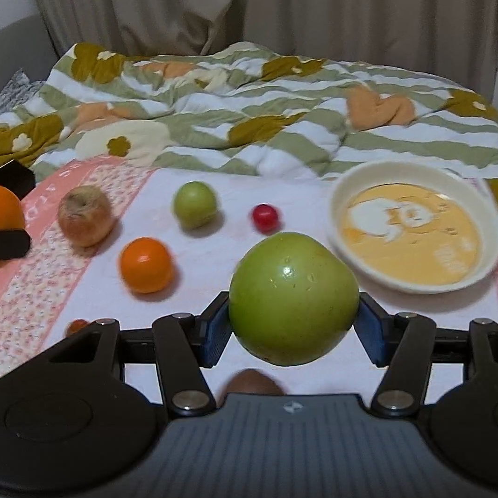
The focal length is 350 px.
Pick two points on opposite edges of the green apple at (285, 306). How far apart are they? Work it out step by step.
Real size ≈ 4.8 cm
Edge pixels: (249, 352), (330, 251)
Size in the image = √((330 − 249)² + (352 − 251)²) = 129 px
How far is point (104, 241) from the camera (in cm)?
38.1
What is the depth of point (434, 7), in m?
1.161
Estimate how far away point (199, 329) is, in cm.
10.4
